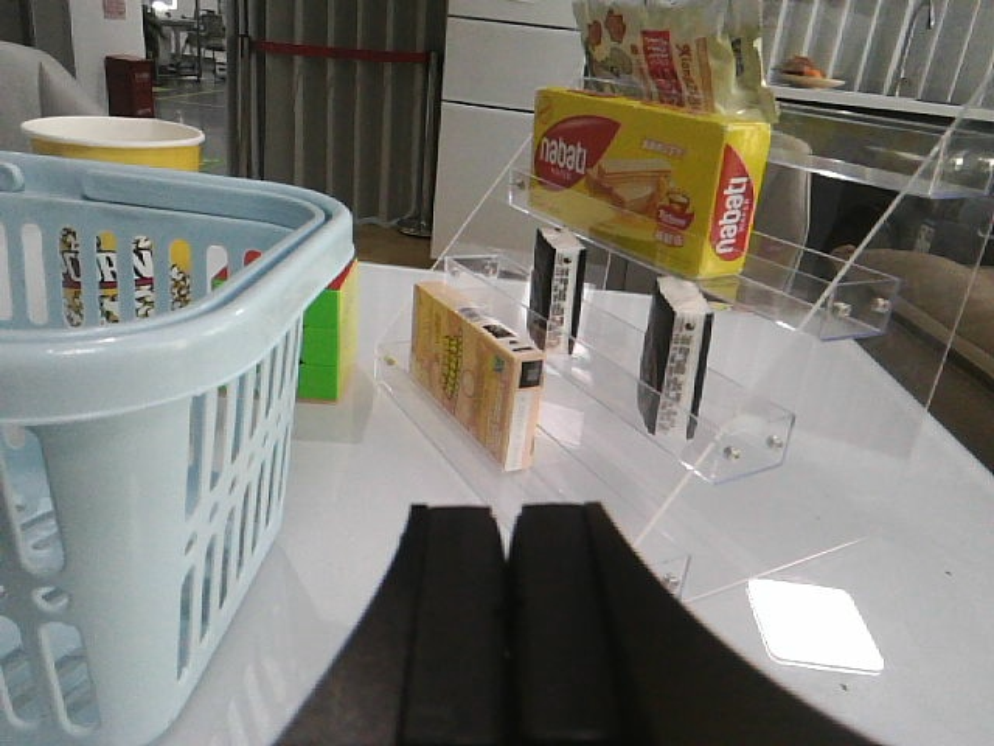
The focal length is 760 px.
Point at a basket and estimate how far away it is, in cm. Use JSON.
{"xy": [146, 389], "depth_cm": 20.2}
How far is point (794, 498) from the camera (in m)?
0.516
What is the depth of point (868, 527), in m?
0.493
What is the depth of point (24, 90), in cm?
145.0
